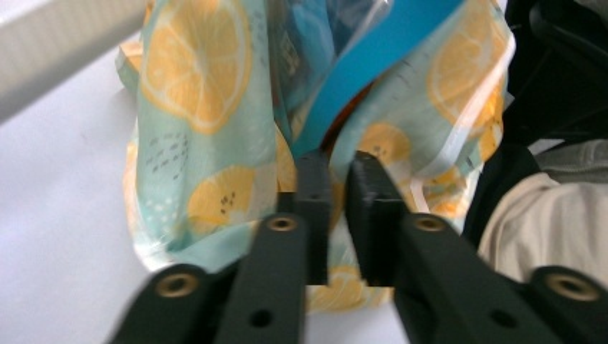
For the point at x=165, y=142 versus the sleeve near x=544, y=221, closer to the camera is the point at x=165, y=142.
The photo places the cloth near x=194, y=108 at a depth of 4.3 inches.
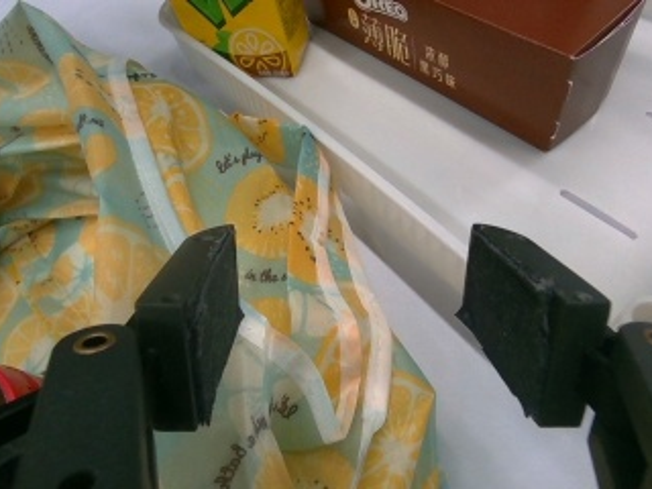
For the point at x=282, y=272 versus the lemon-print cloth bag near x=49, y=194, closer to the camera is the point at x=282, y=272.
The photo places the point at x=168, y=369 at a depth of 2.8 inches.
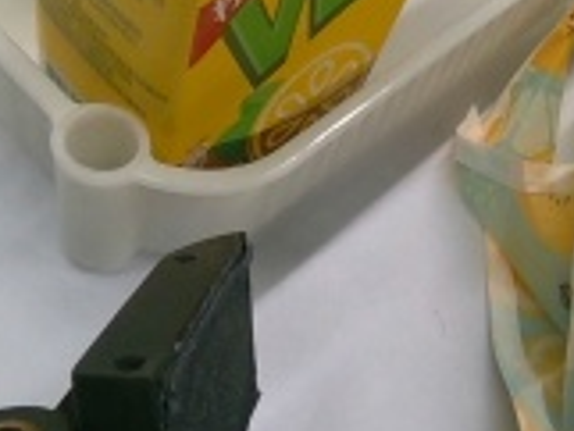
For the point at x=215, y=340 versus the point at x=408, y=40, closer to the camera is the point at x=215, y=340.
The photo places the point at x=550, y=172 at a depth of 7.1 inches.
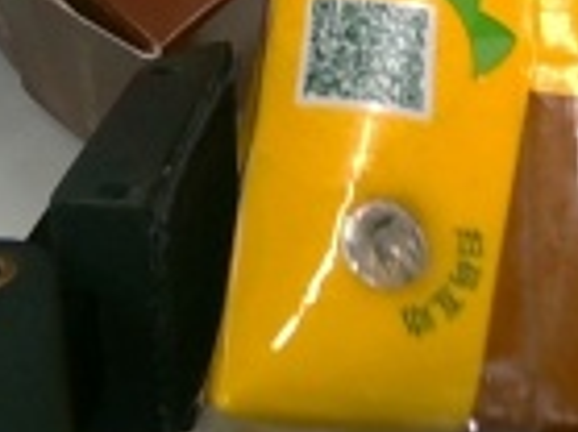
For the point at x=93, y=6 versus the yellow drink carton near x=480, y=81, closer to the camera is the yellow drink carton near x=480, y=81.
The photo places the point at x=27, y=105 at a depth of 7.1 inches.
